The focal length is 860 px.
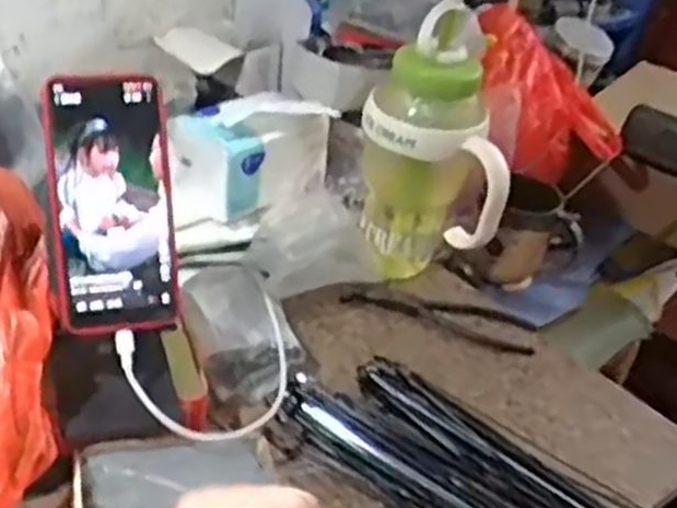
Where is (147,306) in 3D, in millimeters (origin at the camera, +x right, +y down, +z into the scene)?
(-127, 34, 556)

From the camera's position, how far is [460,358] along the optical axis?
2.520 feet

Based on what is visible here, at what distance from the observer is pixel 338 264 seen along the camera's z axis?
78.7cm

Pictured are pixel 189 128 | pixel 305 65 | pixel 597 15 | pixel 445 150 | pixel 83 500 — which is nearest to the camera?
pixel 83 500

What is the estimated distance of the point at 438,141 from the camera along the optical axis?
0.73 m

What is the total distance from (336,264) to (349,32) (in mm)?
265

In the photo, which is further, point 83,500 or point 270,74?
point 270,74

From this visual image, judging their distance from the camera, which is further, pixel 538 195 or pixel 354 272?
pixel 538 195

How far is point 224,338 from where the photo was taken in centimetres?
66.4

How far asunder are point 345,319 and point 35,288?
1.008 feet

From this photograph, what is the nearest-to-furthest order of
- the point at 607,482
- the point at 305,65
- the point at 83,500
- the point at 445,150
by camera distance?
the point at 83,500 < the point at 607,482 < the point at 445,150 < the point at 305,65

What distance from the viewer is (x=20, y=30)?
842 mm

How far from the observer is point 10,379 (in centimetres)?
49.3

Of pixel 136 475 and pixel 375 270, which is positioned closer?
pixel 136 475

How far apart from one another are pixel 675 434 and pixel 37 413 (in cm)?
50.4

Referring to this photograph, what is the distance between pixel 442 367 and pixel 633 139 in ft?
1.46

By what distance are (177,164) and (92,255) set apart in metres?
0.31

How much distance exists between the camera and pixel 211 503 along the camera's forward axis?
0.682ft

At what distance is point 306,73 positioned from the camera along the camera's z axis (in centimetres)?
92.9

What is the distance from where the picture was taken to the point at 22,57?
86.1 cm

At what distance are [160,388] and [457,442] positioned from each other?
223 millimetres

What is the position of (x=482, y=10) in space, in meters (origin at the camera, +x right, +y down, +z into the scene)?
(0.183, -0.313, 1.149)

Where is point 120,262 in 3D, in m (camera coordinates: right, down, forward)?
(-0.142, 0.005, 0.548)
